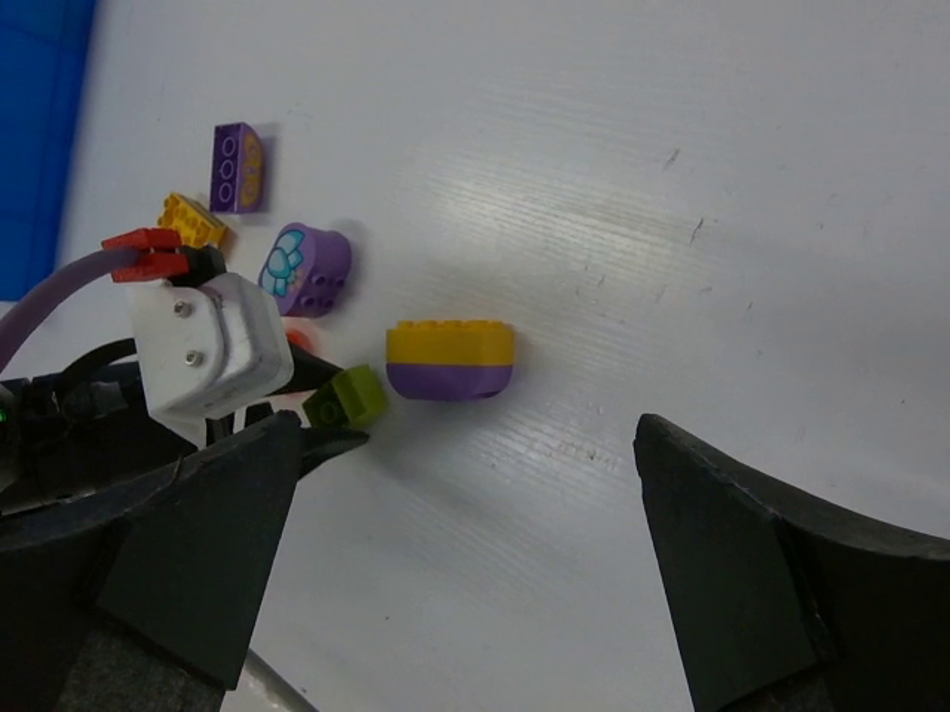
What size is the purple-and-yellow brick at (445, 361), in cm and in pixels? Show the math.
Real size ≈ 6.9 cm
Edges: (388, 361), (514, 361)
Apparent size = 514 - 388 = 126 px
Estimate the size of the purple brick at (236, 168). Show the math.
Real size ≈ 6.4 cm
Edges: (234, 213), (240, 123)
Apparent size = √((240 - 234)² + (213 - 123)²) = 90 px
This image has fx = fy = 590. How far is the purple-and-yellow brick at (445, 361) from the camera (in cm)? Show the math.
Depth = focal length × real size / apparent size = 590 × 6.9 / 126 = 32.3 cm
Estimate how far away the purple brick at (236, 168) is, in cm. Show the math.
Depth = focal length × real size / apparent size = 590 × 6.4 / 90 = 42.0 cm
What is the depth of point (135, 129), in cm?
50.5
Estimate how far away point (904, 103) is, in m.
0.229
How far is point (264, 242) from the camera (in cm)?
42.0
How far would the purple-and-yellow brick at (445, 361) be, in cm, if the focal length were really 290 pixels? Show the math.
Depth = focal length × real size / apparent size = 290 × 6.9 / 126 = 15.9 cm
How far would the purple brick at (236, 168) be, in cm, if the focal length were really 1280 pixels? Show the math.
Depth = focal length × real size / apparent size = 1280 × 6.4 / 90 = 91.0 cm
